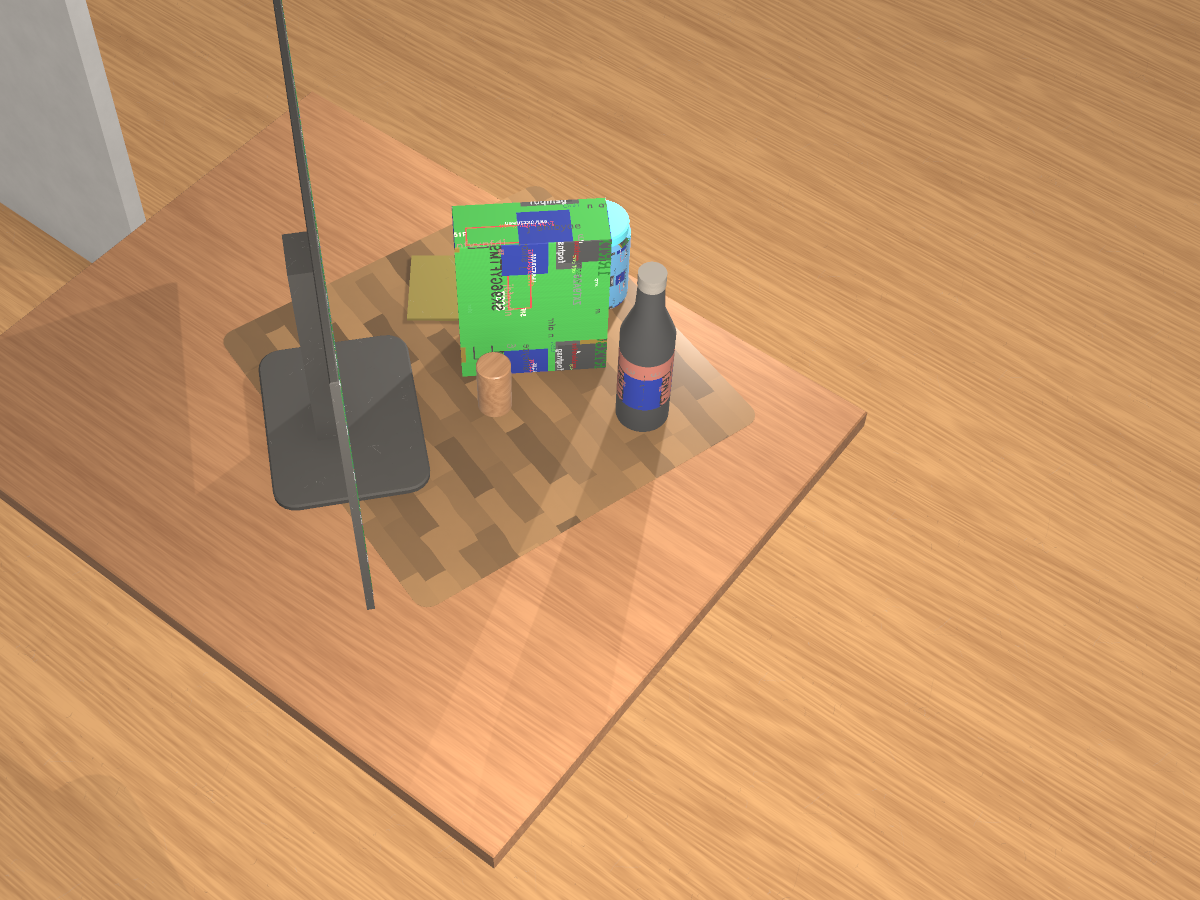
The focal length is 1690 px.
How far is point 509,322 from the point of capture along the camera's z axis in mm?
1854

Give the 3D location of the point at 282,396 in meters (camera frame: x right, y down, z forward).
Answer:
(-0.354, -0.060, 1.887)

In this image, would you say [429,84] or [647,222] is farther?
[429,84]

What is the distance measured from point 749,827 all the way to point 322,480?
37.60 inches

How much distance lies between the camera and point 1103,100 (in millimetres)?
3367

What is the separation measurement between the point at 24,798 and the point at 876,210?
1807 mm

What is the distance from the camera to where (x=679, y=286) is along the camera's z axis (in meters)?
3.048

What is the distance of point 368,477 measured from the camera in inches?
71.87

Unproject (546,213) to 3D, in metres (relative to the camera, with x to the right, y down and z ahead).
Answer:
(-0.056, -0.249, 1.782)

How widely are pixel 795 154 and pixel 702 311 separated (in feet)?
1.462

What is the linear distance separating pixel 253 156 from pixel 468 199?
0.281 m

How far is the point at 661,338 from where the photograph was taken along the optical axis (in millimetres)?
1766

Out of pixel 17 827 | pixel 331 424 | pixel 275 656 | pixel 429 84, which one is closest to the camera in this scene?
pixel 275 656

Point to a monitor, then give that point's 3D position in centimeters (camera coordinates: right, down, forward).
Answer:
(364, 382), at (-26.5, -7.6, 190.2)

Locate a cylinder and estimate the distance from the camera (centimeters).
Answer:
(494, 384), 184.1 centimeters

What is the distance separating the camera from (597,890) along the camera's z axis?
238.0cm

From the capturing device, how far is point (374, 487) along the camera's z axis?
1818mm

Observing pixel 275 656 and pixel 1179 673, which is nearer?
pixel 275 656

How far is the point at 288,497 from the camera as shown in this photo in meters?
1.807
